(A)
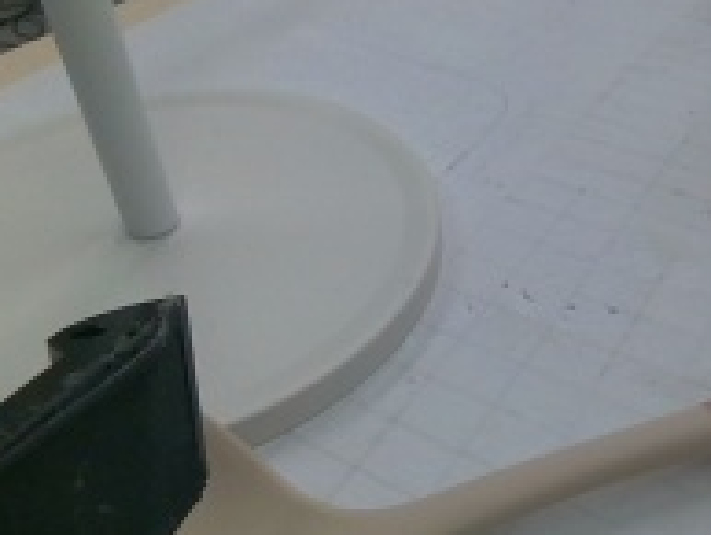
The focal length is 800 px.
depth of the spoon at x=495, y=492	20.4 centimetres.
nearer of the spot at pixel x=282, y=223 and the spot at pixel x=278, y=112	The spot at pixel x=282, y=223.
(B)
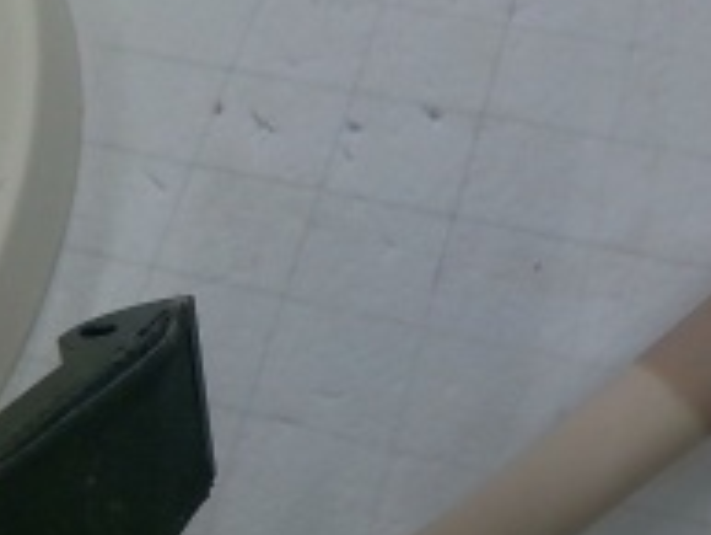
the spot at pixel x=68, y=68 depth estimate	15.7 centimetres.
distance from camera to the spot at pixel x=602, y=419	10.7 centimetres.
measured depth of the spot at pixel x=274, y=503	12.3 centimetres.
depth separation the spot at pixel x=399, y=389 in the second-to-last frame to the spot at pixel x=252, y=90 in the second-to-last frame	13.7 centimetres.
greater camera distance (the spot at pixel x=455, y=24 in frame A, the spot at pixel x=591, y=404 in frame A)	The spot at pixel x=455, y=24 in frame A.
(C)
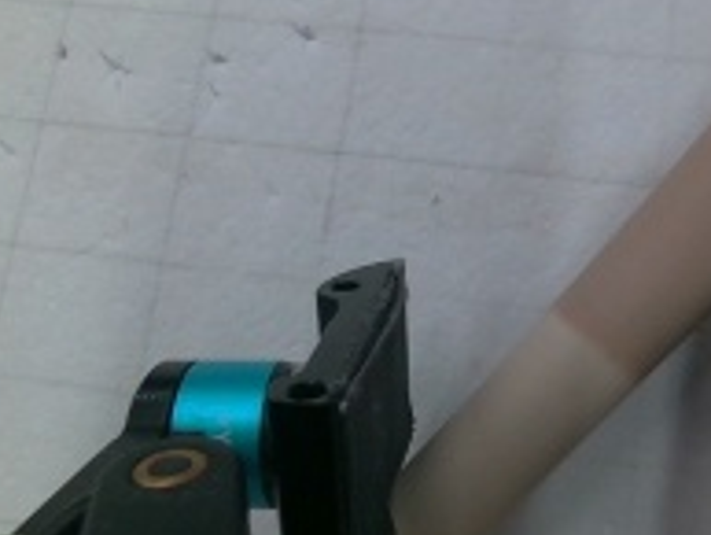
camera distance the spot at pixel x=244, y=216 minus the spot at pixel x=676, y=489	2.2 centimetres.
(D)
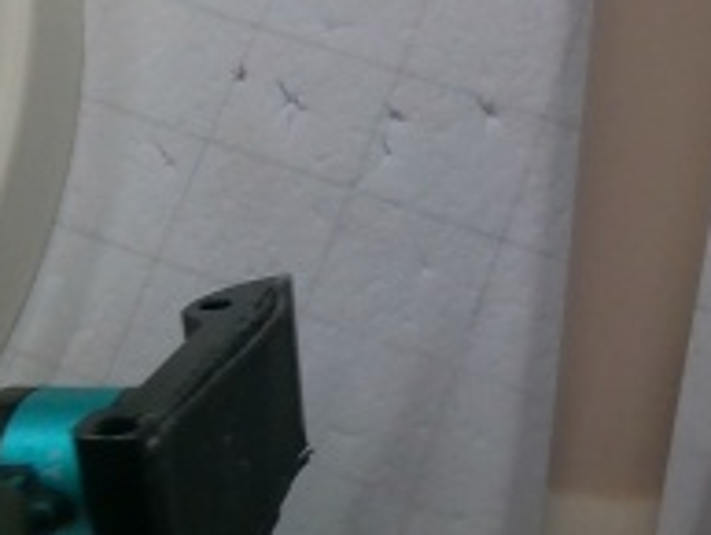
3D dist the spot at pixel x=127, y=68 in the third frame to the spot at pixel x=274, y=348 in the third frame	5.1 centimetres.
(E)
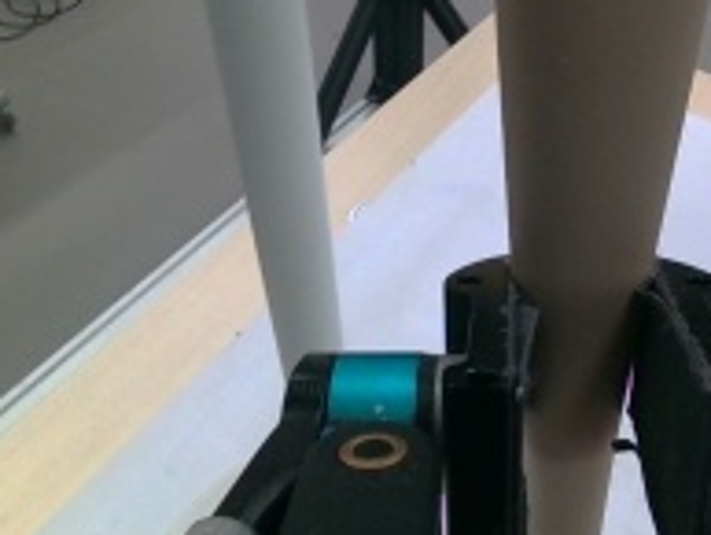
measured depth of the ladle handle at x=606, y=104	7.5 centimetres.
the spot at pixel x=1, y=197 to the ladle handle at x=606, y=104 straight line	163.6 centimetres.
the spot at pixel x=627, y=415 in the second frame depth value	10.6 centimetres.
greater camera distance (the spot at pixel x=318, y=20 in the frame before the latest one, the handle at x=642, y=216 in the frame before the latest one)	The spot at pixel x=318, y=20 in the frame before the latest one.
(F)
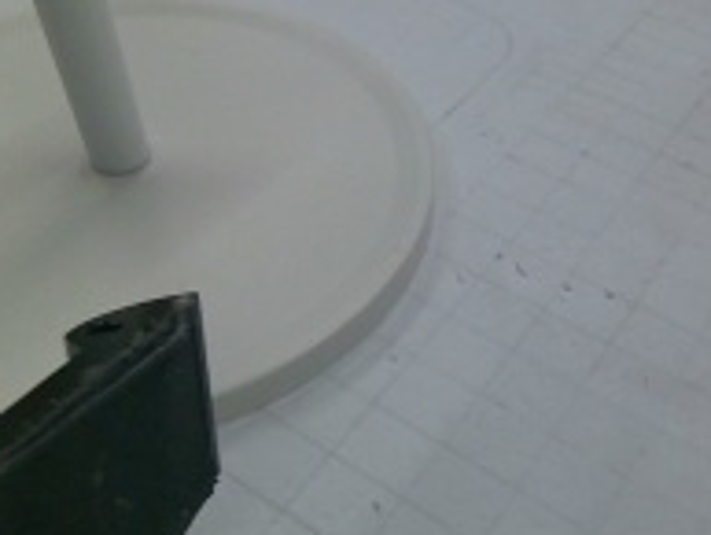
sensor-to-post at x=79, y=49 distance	24.9 centimetres.
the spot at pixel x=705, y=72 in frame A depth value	39.6 centimetres.
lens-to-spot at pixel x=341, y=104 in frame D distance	12.6 centimetres.
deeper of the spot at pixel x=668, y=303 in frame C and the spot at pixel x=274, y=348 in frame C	The spot at pixel x=274, y=348 in frame C.
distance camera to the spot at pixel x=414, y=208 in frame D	12.0 centimetres.
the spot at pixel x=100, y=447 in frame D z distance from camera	6.4 centimetres.
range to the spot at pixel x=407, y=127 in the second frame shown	14.2 centimetres.
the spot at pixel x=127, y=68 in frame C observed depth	13.3 centimetres.
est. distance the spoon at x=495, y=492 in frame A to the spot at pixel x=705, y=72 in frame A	29.0 centimetres.
